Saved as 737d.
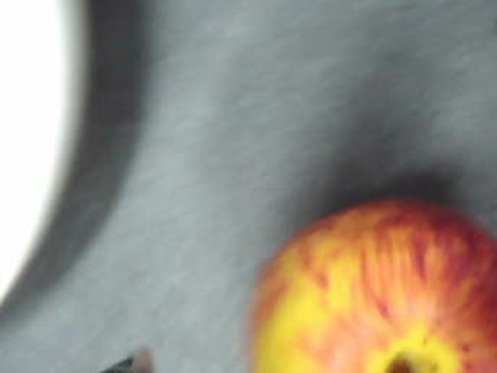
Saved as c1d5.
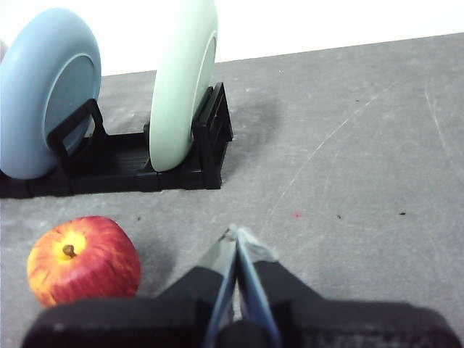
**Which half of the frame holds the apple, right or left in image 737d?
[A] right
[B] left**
A

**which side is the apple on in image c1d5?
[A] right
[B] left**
B

